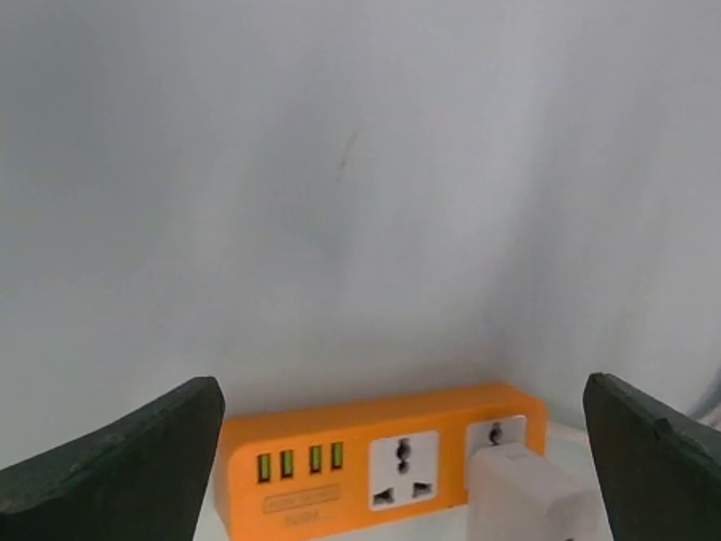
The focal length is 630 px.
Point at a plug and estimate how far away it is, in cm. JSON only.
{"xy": [533, 520], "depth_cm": 25.9}
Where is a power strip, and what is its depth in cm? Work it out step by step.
Position in the image: (314, 472)
Endpoints: (374, 400), (390, 520)
Span in pixels = sqrt((390 - 374)^2 + (520 - 400)^2) = 121 px
Actual span: about 5.4 cm
Depth = focal length * actual span / span in pixels = 630 * 5.4 / 121 = 28.1 cm
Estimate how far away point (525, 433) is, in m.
0.309
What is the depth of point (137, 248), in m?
0.249
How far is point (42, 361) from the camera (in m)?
0.240
